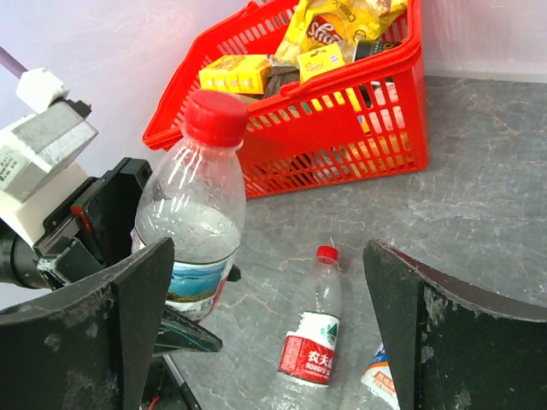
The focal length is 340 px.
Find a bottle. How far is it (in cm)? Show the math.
Pixel: (192, 200)
Edge pixels: (146, 184), (243, 219)
Apparent size = sqrt((243 - 146)**2 + (219 - 184)**2) = 103 px
Physical size ~ 5.9 cm
Distance = focal length * physical size / apparent size = 340 * 5.9 / 103 = 19.5 cm
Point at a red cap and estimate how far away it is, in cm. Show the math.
Pixel: (215, 115)
Edge pixels: (186, 111), (245, 126)
Apparent size = sqrt((245 - 186)**2 + (126 - 111)**2) = 61 px
Physical size ~ 3.0 cm
Distance = focal length * physical size / apparent size = 340 * 3.0 / 61 = 16.7 cm
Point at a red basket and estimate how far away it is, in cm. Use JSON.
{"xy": [318, 134], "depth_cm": 47.9}
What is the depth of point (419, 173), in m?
0.53
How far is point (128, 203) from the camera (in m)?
0.24
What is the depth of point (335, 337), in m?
0.43
